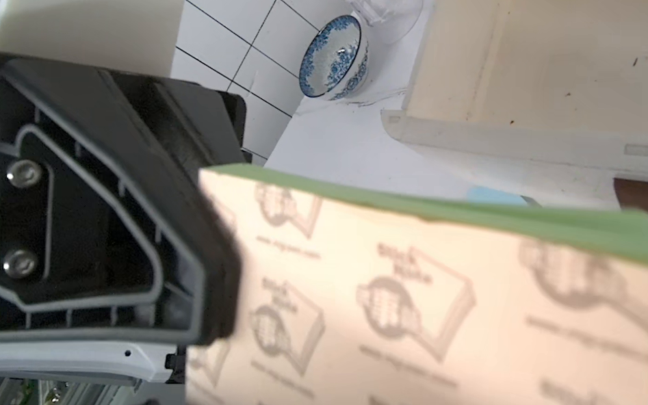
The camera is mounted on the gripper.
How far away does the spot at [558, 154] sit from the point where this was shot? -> Approx. 18.0 cm
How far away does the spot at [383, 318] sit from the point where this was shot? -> Approx. 6.4 cm
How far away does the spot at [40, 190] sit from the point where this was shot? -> Approx. 11.0 cm
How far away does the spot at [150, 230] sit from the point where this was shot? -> Approx. 9.1 cm
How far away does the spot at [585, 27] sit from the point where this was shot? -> Approx. 24.7 cm
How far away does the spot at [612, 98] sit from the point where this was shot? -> Approx. 22.5 cm
